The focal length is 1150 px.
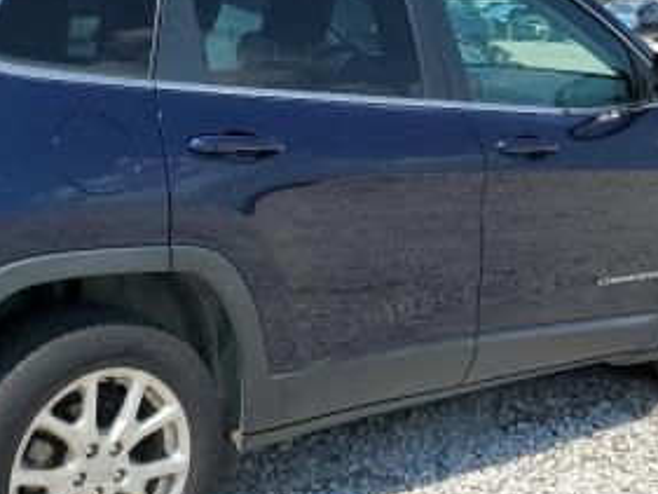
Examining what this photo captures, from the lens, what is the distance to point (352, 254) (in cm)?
330

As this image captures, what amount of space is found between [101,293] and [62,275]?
307 mm

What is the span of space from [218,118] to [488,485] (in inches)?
67.9

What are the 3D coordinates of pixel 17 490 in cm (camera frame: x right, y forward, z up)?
(-77, 278, -61)

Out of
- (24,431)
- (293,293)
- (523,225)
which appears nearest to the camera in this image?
(24,431)

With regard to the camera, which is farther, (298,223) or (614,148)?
(614,148)

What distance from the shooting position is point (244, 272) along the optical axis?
3.04 metres

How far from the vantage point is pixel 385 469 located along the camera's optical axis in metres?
4.01

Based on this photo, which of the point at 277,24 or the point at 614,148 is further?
the point at 614,148

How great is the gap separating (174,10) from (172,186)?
497mm

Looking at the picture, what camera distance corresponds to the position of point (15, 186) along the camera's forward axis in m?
2.55

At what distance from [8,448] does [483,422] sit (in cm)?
228

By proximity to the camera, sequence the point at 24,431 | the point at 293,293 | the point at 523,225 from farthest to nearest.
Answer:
1. the point at 523,225
2. the point at 293,293
3. the point at 24,431

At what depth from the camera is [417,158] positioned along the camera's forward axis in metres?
3.42

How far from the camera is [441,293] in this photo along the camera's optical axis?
11.8ft

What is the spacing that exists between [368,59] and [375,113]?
0.60ft

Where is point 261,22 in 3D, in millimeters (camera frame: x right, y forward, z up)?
(-190, 3201, 625)

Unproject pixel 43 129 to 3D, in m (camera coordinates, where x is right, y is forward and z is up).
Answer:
(-0.66, 2.62, 0.27)

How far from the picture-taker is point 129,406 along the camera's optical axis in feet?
9.49

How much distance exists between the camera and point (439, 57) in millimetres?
3595

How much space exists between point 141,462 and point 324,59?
49.1 inches

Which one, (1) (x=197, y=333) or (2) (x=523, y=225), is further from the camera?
(2) (x=523, y=225)

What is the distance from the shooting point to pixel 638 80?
4310 mm
